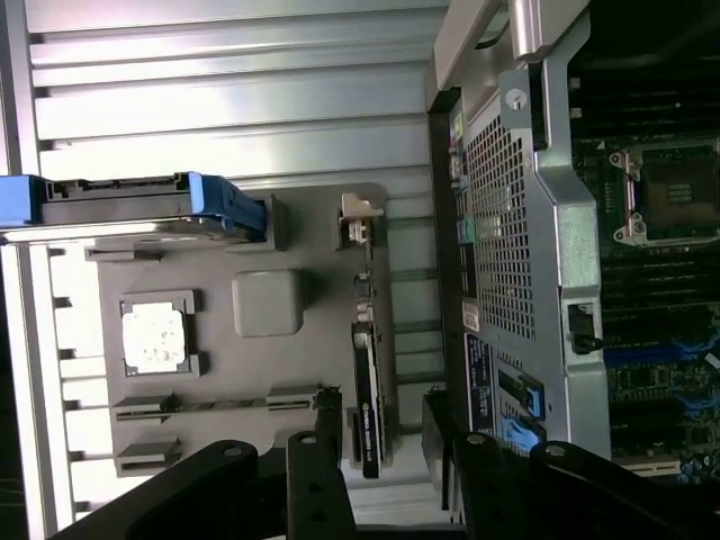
Q1. the depth at the gpu located at (367, 383)?
A1. The camera is separated from the gpu located at (367, 383) by 260 millimetres.

Q2. Quick one: depth of the point at (421, 105)?
A2. The camera sees the point at (421, 105) at a depth of 333 millimetres.

Q3. What's the depth to the point at (272, 46)?
A3. From the viewpoint of this photo, the point at (272, 46) is 333 millimetres away.

Q4. I'd like the distance from the camera to the point at (576, 71).
A4. The scene depth at the point at (576, 71) is 311 millimetres.

Q5. closest to cam between the point at (255, 262) and the point at (313, 523)?
A5. Of the two, the point at (255, 262) and the point at (313, 523), the one nearest the camera is the point at (313, 523).

Q6. dist the gpu located at (367, 383) to the point at (255, 262)?
A6. The vector from the gpu located at (367, 383) to the point at (255, 262) has a length of 130 millimetres.

Q7. What distance is there between the point at (313, 523) and the point at (421, 105)?
A7. The distance of the point at (313, 523) from the point at (421, 105) is about 316 millimetres.

